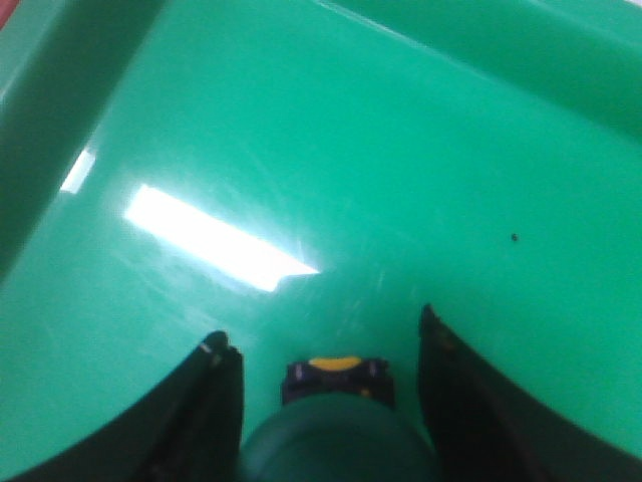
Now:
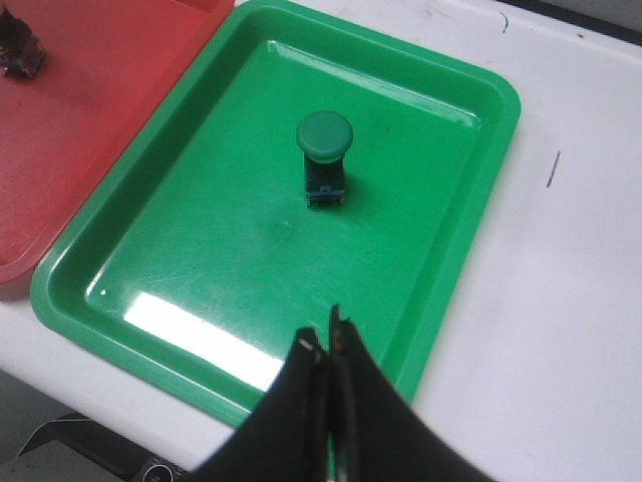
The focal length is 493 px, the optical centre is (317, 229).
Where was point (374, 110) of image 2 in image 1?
[470, 180]
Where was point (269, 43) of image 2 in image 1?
out of view
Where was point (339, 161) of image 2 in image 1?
out of view
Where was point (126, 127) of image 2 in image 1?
out of view
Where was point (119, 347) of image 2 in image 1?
out of view
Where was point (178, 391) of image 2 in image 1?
out of view
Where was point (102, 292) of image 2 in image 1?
out of view
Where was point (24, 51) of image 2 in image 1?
out of view
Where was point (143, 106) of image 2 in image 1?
out of view
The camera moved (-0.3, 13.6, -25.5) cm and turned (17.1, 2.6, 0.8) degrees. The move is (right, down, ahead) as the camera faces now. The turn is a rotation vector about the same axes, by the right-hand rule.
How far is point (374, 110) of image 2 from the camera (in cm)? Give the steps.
Same point in image 1: (470, 180)
Lens distortion: small
Without the rotation = (470, 180) rotated by (-17.1, -2.6, -0.8) degrees = (448, 326)
Parallax in y = 326 − 110 = 216 px
Pixels from centre = 326 − 229 = 97 px
Depth = (focal length × move down − pixels from centre × move ahead) ÷ parallax = (493 × 13.6 − 97 × (-25.5)) ÷ 216 = (6704.8 − (-2473.5)) ÷ 216 = 9178.3 ÷ 216 = 42.5 cm
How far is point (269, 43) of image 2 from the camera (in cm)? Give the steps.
Same point in image 1: out of view, so can't triangulate
Estimated depth ≈ 45.5 cm
